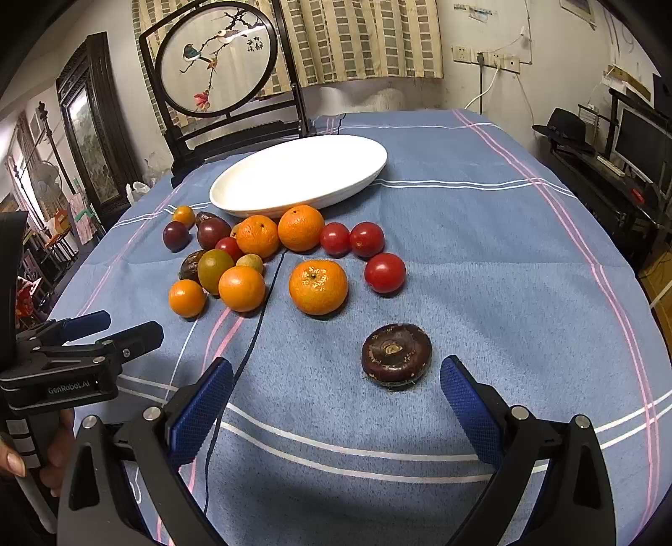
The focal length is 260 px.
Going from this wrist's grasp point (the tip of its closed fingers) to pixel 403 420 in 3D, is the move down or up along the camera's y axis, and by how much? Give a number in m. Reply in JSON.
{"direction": "down", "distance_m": 0.041}

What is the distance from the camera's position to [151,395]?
0.16 metres

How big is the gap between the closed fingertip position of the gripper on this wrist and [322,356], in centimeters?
4.2

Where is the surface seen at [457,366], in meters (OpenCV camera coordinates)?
(0.051, 0.034, 0.098)

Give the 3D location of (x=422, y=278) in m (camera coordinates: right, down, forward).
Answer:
(0.067, -0.006, 0.199)

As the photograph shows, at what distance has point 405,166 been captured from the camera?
34.5cm

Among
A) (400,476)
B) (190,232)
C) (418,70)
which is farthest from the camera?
(418,70)

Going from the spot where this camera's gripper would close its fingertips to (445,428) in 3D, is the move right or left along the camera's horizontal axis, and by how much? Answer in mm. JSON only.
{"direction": "right", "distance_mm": 60}

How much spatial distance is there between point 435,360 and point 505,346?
50 millimetres

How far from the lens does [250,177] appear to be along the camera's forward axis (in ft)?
1.27

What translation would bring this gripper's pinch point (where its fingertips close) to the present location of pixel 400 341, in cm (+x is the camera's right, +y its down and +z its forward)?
(3.5, -0.4, 1.7)

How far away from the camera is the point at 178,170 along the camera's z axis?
1.701 ft

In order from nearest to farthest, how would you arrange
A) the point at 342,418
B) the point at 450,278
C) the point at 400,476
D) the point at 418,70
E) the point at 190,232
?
the point at 400,476 < the point at 342,418 < the point at 450,278 < the point at 190,232 < the point at 418,70

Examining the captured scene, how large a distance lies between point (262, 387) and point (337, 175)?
29.3 centimetres

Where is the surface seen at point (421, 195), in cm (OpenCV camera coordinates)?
(10.0, -10.7, 28.5)

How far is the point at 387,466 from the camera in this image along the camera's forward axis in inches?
4.50

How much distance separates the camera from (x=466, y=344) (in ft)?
0.50

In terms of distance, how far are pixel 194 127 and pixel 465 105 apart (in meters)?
1.37

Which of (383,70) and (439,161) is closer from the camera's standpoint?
(439,161)

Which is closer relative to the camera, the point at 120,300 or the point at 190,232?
the point at 120,300

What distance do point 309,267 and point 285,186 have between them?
0.702 feet

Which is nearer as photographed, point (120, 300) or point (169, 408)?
point (169, 408)

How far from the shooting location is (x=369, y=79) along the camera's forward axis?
2.861ft

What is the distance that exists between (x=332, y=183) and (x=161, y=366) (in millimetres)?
295

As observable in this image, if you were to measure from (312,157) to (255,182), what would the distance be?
0.351ft

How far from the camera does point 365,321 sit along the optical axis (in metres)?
0.18

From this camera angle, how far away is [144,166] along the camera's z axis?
1242mm
